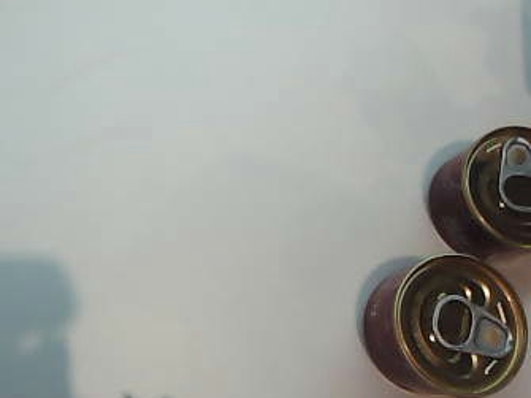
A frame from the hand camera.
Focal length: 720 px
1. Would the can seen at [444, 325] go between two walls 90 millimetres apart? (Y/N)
Y
